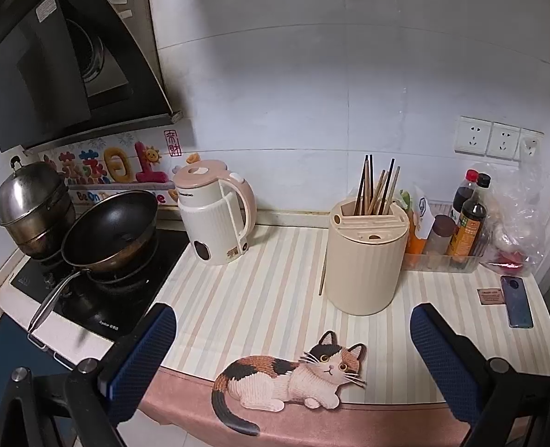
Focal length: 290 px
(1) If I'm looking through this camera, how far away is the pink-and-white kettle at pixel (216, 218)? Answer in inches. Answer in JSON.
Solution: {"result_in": 24.8}
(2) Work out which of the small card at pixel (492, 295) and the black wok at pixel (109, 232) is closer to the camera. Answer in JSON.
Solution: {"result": "small card"}
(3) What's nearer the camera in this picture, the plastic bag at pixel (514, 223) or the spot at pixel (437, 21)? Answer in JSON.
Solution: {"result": "spot at pixel (437, 21)"}
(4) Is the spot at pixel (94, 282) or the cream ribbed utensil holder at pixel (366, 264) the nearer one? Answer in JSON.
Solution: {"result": "cream ribbed utensil holder at pixel (366, 264)"}
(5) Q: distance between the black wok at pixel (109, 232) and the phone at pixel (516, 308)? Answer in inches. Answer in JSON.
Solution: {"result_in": 43.5}
